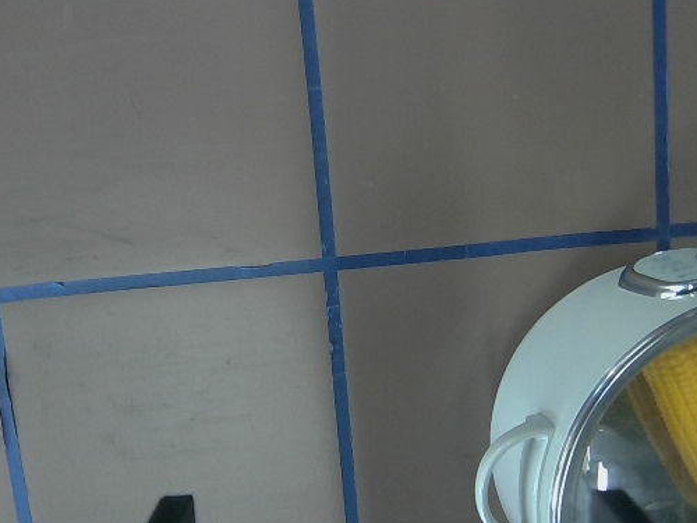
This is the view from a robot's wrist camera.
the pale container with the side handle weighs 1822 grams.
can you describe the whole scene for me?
a grey surface is marked out into a grid with strips of blue tape. a pale pot-like container with a side handle and a shiny metal rim sits at the lower right, with something yellow and ridged visible in it. dark gripper tips poke in at the bottom edge.
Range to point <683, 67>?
Approximately 17.9 inches
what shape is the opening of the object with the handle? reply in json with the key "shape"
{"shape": "round"}
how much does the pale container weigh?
1822 grams
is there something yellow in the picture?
yes, there's something yellow in view.
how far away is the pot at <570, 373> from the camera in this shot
Approximately 14.4 inches
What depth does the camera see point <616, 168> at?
Approximately 18.1 inches
